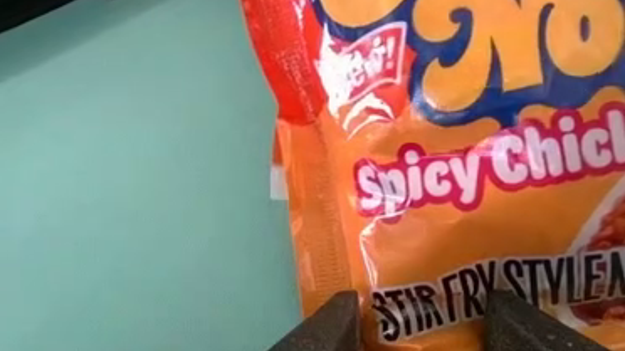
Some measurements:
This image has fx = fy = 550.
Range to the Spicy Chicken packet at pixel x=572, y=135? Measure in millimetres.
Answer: Depth: 106 mm.
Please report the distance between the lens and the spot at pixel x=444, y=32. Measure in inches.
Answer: I'd say 4.3 in.
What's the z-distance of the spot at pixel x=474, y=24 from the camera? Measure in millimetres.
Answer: The depth is 109 mm.
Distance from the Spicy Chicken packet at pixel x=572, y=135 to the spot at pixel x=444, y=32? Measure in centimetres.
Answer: approx 3.3 cm
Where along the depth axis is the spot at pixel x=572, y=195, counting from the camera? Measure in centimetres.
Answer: About 10.6 cm from the camera.
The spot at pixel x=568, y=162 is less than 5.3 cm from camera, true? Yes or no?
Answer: No.
